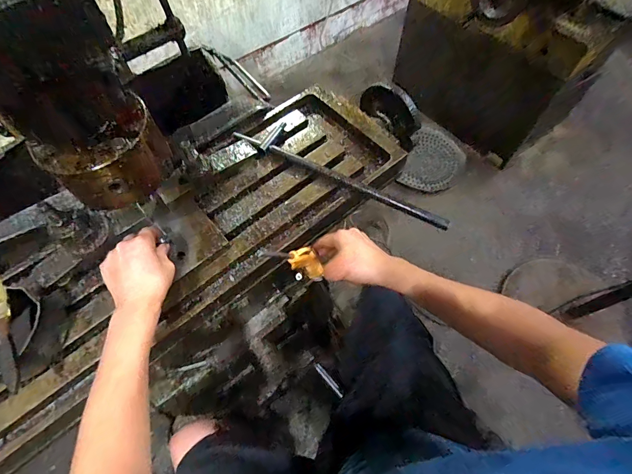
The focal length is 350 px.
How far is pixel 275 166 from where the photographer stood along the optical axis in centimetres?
58.6

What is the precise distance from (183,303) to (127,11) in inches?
53.22

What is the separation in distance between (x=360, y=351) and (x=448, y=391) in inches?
6.13

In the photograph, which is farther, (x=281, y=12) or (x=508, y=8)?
(x=281, y=12)

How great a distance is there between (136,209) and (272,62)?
170.5 centimetres

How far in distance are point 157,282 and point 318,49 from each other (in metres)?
2.055

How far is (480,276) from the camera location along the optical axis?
5.209 feet

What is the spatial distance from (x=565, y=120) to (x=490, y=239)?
598 millimetres

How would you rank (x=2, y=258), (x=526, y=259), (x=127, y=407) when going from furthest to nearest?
1. (x=526, y=259)
2. (x=2, y=258)
3. (x=127, y=407)

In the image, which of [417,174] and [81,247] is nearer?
[81,247]

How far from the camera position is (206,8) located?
4.849ft

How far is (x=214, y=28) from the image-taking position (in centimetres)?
156.4

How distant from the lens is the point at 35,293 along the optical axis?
451mm

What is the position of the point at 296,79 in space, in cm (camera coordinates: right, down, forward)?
(-11.8, -95.1, 207.0)

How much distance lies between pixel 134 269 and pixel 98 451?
18.1 cm

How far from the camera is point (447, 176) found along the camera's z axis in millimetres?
1656

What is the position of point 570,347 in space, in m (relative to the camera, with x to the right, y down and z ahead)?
(0.274, 0.118, 0.388)

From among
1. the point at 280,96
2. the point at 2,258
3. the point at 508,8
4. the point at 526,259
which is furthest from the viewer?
the point at 280,96

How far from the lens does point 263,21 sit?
5.658 feet

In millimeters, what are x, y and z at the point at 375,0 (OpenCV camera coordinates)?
(361, -1443, 2093)

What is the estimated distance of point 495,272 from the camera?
157.1 cm

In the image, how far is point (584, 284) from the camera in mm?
1489

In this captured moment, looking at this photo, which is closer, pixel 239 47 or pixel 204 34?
pixel 204 34
